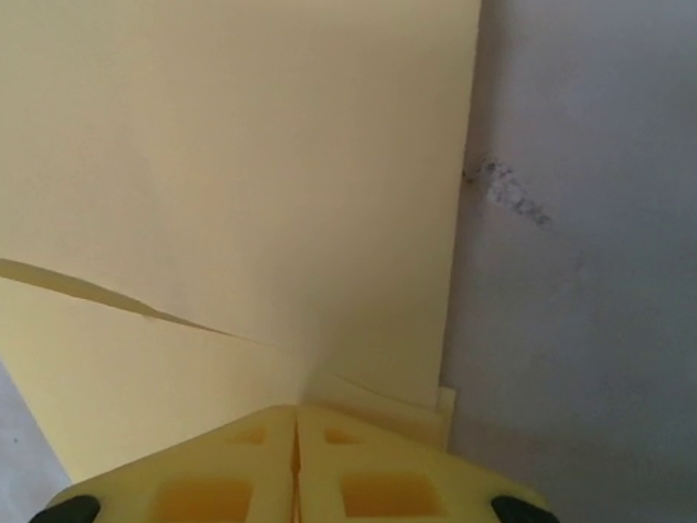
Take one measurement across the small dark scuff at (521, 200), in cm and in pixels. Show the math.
Real size ≈ 1.2 cm
Endpoints: (478, 165), (552, 225)
Size in pixels = √((552 − 478)² + (225 − 165)²) = 95 px
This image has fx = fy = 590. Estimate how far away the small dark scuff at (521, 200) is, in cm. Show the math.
Distance = focal length × real size / size in pixels = 590 × 1.2 / 95 = 7.5 cm
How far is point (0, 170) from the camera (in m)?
0.113
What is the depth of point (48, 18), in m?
0.103
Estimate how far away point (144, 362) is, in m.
0.105
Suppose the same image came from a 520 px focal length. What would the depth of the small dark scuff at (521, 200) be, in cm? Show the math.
Distance = focal length × real size / size in pixels = 520 × 1.2 / 95 = 6.6 cm
